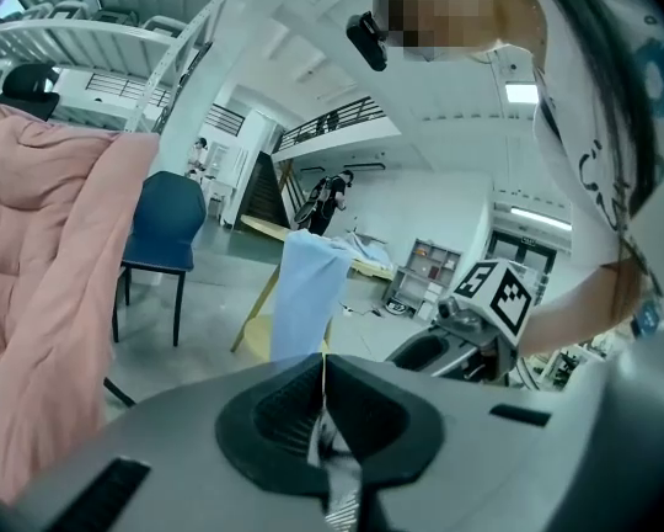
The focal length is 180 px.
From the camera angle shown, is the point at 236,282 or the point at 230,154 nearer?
the point at 236,282

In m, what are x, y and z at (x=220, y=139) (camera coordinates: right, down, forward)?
(-3.883, -4.463, 5.149)

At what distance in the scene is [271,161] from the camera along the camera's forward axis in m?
5.926

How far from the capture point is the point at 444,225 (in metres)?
3.087

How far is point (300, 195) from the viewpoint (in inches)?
179.90

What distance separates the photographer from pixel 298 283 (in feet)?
1.393

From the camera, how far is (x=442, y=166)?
10.126ft

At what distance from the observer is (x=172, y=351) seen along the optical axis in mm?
716

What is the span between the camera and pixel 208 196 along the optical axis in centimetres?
291.4

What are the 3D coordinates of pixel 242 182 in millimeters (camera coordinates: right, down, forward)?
(-1618, -1522, 3006)

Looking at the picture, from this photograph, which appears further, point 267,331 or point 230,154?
point 230,154

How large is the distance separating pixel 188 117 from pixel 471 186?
4.006 m

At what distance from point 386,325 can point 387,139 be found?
296.2 cm

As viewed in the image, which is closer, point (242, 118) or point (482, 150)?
point (482, 150)

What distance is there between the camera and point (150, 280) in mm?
1089

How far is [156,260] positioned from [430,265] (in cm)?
363.8

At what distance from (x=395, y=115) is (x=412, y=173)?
1736mm

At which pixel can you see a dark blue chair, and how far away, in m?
(162, 225), 0.832 m
